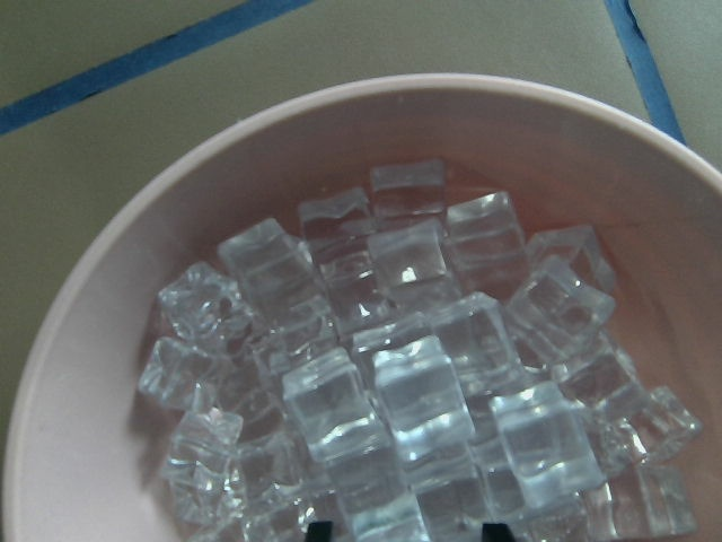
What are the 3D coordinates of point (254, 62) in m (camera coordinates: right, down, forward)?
(-0.044, -0.084, 0.212)

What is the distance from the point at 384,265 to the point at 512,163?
0.157ft

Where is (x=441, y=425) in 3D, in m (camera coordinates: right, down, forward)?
(0.024, 0.047, 0.157)

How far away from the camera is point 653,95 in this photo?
0.213 m

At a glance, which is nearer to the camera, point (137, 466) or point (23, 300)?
point (137, 466)

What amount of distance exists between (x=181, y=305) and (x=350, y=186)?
62 mm

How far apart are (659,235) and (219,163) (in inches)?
4.64

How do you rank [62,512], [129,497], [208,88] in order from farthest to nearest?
1. [208,88]
2. [129,497]
3. [62,512]

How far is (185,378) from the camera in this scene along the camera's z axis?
16.1 cm

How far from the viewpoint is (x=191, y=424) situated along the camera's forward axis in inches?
6.44

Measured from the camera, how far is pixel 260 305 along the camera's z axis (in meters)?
0.160

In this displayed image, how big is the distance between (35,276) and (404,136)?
0.553 feet

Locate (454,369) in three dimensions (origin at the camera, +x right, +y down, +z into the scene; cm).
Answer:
(2.8, 3.1, 16.0)

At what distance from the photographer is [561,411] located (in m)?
0.158

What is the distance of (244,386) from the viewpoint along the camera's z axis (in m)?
0.164

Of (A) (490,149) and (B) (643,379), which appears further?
(B) (643,379)

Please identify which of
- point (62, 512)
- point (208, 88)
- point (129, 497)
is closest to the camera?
point (62, 512)

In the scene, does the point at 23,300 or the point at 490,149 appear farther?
the point at 23,300

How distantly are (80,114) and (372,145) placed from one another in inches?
5.49

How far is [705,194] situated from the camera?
12.1 cm

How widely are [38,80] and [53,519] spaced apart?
170 mm

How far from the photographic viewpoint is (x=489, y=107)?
4.87 inches

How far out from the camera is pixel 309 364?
0.530 feet
